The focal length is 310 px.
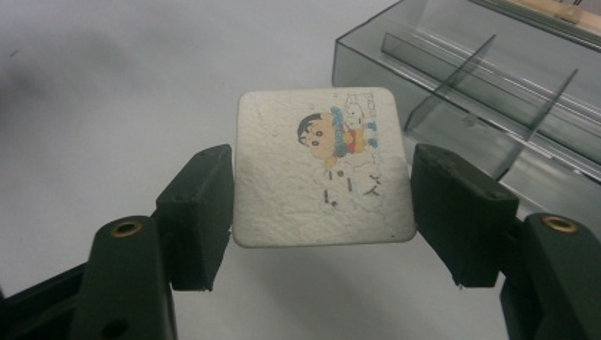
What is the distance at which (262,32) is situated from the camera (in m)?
0.269

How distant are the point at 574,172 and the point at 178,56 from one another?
0.853ft

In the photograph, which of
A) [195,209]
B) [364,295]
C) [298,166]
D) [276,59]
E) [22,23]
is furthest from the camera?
[22,23]

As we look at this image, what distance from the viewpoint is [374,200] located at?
0.298 ft

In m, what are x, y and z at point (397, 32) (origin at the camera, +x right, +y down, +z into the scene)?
(0.076, -0.108, 0.243)

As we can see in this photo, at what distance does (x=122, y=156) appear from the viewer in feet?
0.611

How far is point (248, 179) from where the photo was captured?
9.3cm

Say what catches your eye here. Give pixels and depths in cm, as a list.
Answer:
- white square card [322,166]: 9.4 cm
- box [498,77]: 23.6 cm

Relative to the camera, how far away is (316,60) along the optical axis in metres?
0.247

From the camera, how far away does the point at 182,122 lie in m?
0.204

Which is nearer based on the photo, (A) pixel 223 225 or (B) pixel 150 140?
(A) pixel 223 225

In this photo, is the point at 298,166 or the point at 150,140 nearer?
the point at 298,166

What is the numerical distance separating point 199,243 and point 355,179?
4.8cm

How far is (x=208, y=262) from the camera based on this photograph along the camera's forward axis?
0.070 m

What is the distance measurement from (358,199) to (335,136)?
21mm

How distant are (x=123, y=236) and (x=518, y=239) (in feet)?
0.271

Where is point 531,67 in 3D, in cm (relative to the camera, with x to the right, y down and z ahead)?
(17.3, -7.6, 23.1)

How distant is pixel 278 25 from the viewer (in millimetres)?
276
